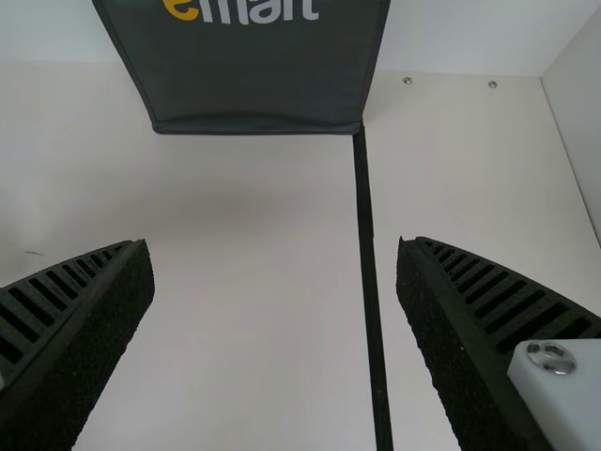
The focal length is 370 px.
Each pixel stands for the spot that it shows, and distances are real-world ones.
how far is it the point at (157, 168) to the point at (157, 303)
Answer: 18.5 cm
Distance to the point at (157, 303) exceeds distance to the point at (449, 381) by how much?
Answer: 34.3 cm
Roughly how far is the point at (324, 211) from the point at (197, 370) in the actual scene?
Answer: 24.0 cm
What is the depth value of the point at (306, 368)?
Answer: 40.0 cm
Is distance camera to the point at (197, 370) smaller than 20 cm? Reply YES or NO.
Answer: NO
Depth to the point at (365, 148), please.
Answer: 52.7 cm
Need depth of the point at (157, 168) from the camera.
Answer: 49.9 cm
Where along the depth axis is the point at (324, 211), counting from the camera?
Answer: 48.1 cm
